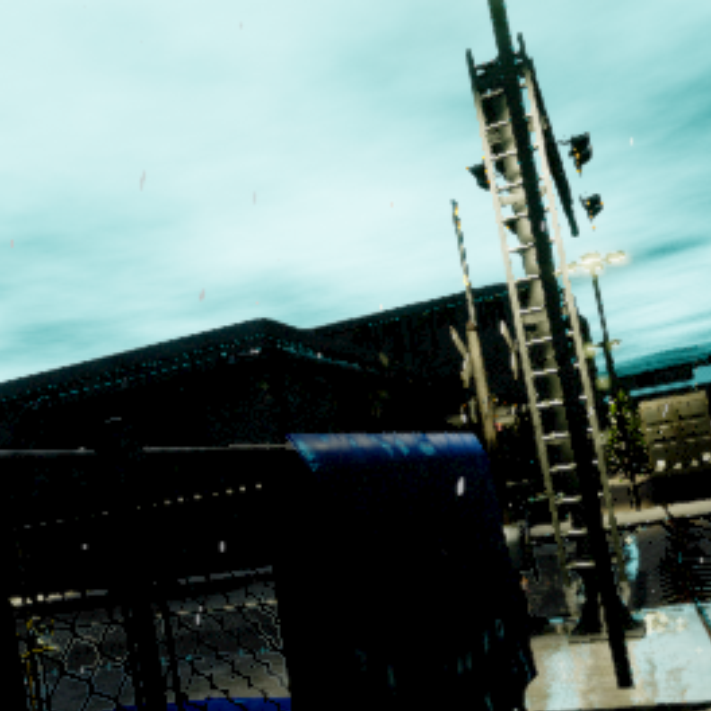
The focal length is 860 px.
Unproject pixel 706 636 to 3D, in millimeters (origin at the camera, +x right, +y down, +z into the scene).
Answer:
(4735, 3868, 11594)

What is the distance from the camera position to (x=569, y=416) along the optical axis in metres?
10.2

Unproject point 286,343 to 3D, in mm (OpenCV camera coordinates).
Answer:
(-3349, -359, 40942)

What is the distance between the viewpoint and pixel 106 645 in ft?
71.8

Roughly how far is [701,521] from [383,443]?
1008 inches

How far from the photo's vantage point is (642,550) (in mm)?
23369

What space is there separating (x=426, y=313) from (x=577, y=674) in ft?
188

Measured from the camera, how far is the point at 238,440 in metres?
38.7

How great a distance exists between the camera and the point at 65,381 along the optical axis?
40.6m

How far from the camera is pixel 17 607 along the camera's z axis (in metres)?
36.0

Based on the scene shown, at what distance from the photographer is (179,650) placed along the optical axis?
1912 cm

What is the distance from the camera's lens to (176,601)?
2997cm

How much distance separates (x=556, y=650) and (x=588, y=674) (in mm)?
1605

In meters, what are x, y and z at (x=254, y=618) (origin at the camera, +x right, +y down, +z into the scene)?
(-2.75, 7.15, 22.51)

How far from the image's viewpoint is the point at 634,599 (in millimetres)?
16501
